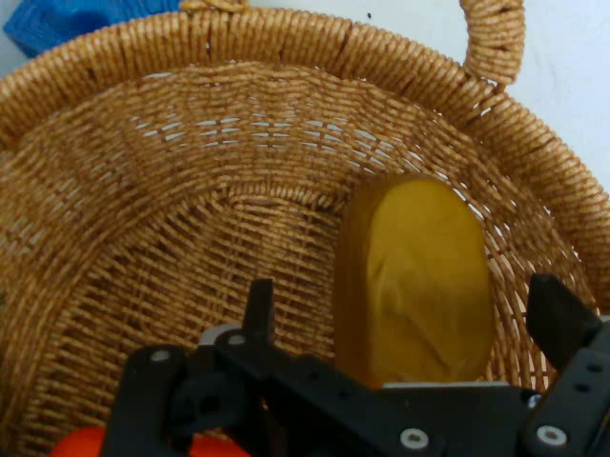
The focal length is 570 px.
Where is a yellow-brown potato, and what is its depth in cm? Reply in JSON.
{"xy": [420, 275], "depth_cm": 19.2}
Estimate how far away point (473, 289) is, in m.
0.193
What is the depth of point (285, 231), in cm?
24.7
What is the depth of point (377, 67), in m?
0.201
